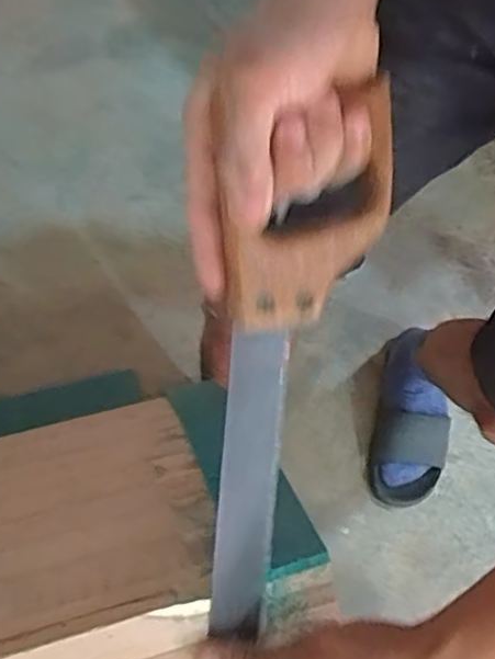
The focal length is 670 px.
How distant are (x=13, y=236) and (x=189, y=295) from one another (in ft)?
1.08

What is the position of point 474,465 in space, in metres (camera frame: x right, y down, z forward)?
(0.348, 0.209, 1.038)

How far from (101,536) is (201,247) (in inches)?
8.34

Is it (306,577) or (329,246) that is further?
(306,577)

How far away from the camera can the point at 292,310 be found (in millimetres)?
336

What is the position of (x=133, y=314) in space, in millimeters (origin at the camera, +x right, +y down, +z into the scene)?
(-192, -26, 1118)

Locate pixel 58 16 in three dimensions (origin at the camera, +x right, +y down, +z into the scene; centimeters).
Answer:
(-41.4, -68.5, 144.1)

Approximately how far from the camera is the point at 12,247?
115.1 cm

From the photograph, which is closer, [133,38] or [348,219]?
[348,219]

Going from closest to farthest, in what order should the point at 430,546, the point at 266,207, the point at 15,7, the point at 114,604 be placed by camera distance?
the point at 266,207 → the point at 114,604 → the point at 430,546 → the point at 15,7

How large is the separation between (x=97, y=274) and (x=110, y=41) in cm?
57.6

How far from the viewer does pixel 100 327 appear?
1.10m

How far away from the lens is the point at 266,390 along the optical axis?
35.2cm

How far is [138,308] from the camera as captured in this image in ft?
3.81

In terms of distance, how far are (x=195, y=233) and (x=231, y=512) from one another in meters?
0.15

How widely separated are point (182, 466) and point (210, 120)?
265mm

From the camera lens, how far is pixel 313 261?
0.34 meters

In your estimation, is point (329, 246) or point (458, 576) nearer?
point (329, 246)

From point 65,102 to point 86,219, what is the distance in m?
0.29

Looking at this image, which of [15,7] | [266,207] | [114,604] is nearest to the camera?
[266,207]

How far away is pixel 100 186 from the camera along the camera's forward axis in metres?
1.20

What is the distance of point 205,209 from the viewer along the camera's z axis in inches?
13.05

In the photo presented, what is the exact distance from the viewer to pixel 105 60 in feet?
4.51
